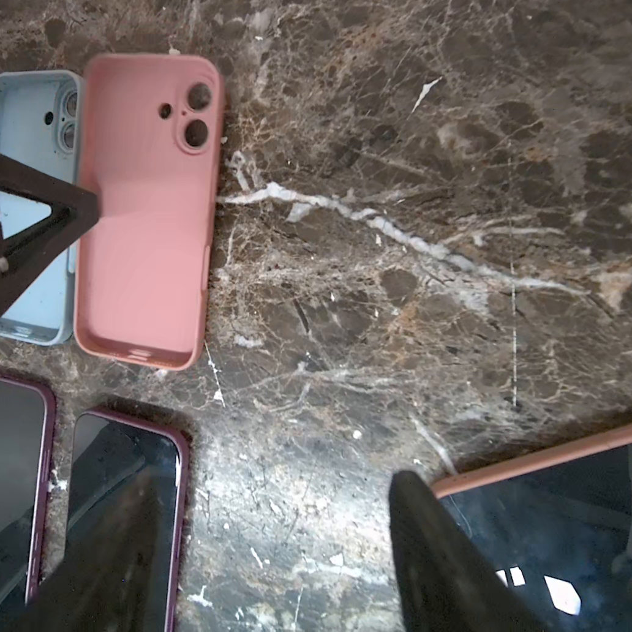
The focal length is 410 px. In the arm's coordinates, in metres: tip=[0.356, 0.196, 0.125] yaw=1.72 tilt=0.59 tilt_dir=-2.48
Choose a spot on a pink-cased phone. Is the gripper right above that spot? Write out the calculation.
Pink-cased phone: at (153, 105)
Going straight down, the gripper lands at: (341, 379)
Gap right in the picture ≈ -0.099 m
Gap up in the picture ≈ 0.134 m
Picture right, in the arm's axes = (cos(yaw), sin(yaw)) = (cos(1.72), sin(1.72)) = (-0.149, 0.989)
Picture up, in the arm's axes = (-sin(yaw), cos(yaw)) = (-0.989, -0.149)
Move = gap right · picture right + gap up · picture up = -0.099 · (-0.149, 0.989) + 0.134 · (-0.989, -0.149) = (-0.118, -0.118) m
New position = tip + move = (0.356, 0.196) + (-0.118, -0.118) = (0.238, 0.078) m
Distance to move = √((-0.118)² + (-0.118)²) = 0.167 m
Lined up (within 0.02 m)? 0.167 ≥ 0.02, so no
